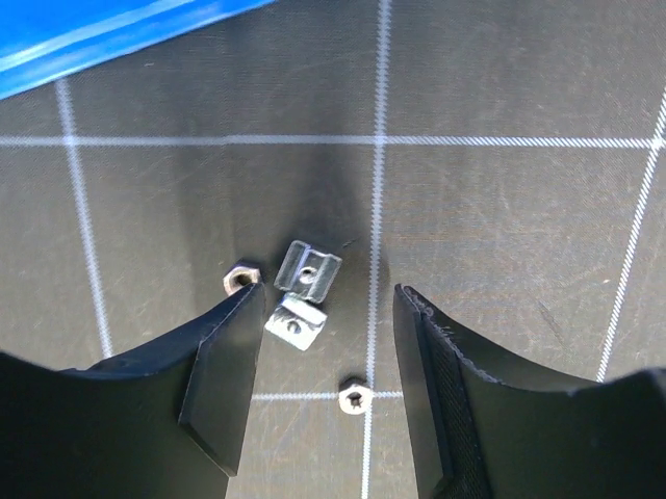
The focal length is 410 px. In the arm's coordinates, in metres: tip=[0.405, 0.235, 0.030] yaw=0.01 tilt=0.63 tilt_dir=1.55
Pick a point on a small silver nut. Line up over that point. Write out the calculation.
Small silver nut: pixel (355, 397)
Going straight down, the gripper lands at: (326, 287)
Offset right in the image ≈ 0.012 m
Offset up in the image ≈ -0.052 m
Image right, in the arm's axes = (cos(yaw), sin(yaw)) = (cos(0.01), sin(0.01)) = (1.000, 0.010)
Image up, in the arm's axes = (-sin(yaw), cos(yaw)) = (-0.010, 1.000)
Move = offset right × image right + offset up × image up = 0.012 × (1.000, 0.010) + (-0.052) × (-0.010, 1.000) = (0.013, -0.052) m
New position = tip + move = (0.405, 0.235) + (0.013, -0.052) = (0.418, 0.183) m
Distance to move = √(0.013² + (-0.052)²) = 0.054 m
Lined up before moving (within 0.02 m)? 0.054 ≥ 0.02, so no
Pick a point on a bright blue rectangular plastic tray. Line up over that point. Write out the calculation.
Bright blue rectangular plastic tray: pixel (52, 38)
Going straight down, the gripper lands at: (326, 287)
Offset right in the image ≈ -0.085 m
Offset up in the image ≈ 0.086 m
Image right, in the arm's axes = (cos(yaw), sin(yaw)) = (cos(0.01), sin(0.01)) = (1.000, 0.010)
Image up, in the arm's axes = (-sin(yaw), cos(yaw)) = (-0.010, 1.000)
Move = offset right × image right + offset up × image up = -0.085 × (1.000, 0.010) + 0.086 × (-0.010, 1.000) = (-0.086, 0.085) m
New position = tip + move = (0.405, 0.235) + (-0.086, 0.085) = (0.319, 0.320) m
Distance to move = √((-0.086)² + 0.085²) = 0.121 m
Lined up before moving (within 0.02 m)? 0.121 ≥ 0.02, so no
